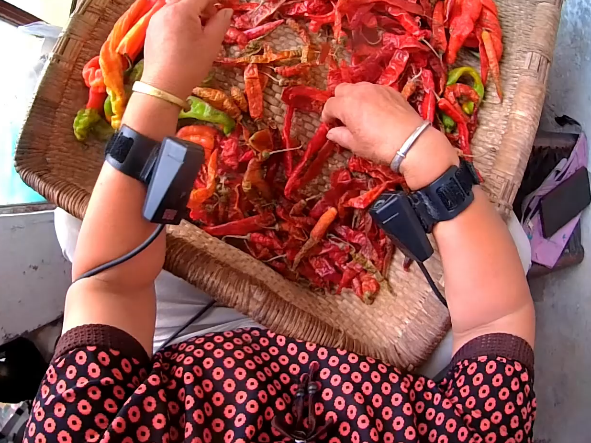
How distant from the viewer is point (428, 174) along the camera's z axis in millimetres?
224

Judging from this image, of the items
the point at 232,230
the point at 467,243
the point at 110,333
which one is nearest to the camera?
the point at 110,333

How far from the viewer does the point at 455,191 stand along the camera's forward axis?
0.216 m

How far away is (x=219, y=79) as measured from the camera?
0.331 m

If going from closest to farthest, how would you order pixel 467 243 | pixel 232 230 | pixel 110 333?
pixel 110 333, pixel 467 243, pixel 232 230

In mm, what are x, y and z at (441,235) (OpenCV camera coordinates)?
(133, 15, 243)

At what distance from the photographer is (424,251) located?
0.251 meters

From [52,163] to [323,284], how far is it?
40.3 centimetres

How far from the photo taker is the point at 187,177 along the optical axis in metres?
0.210

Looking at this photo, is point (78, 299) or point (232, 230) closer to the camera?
point (78, 299)

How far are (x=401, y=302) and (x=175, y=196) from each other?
0.279 m

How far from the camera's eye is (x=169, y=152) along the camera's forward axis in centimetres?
19.9

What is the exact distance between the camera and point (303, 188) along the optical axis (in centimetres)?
36.0

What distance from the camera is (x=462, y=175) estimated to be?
0.220m

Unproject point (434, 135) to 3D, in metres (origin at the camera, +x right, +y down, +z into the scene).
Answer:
(0.122, -0.069, 0.226)

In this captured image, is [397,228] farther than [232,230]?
No

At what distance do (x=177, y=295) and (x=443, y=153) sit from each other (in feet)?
1.137

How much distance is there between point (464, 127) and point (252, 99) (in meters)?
0.259

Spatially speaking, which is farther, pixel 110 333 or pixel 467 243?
pixel 467 243

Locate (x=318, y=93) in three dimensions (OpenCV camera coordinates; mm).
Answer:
(29, -141, 305)

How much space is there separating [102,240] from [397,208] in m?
0.252

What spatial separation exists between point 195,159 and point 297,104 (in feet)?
0.548

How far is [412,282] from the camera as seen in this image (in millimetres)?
332
